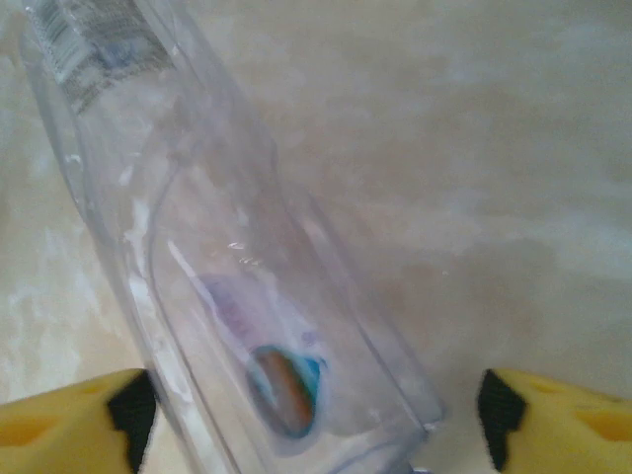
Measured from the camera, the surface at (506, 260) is 10.3 centimetres away.
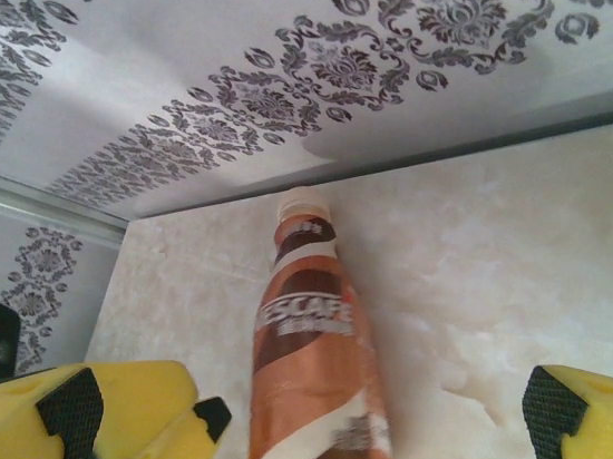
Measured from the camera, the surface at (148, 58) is 22.9 centimetres away.
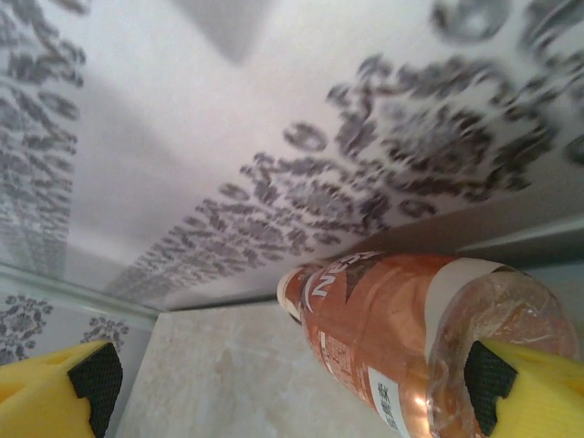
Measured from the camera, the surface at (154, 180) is 17.7 centimetres away.
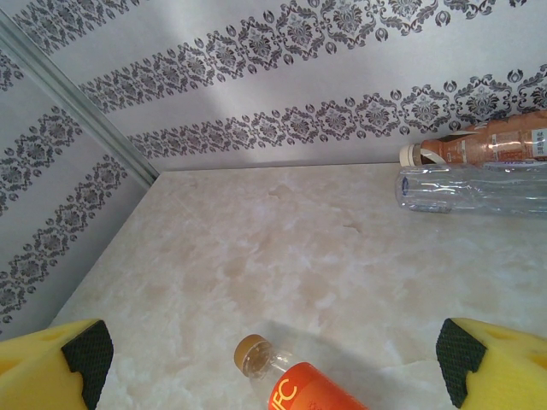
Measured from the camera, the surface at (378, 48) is 37.2 centimetres away.
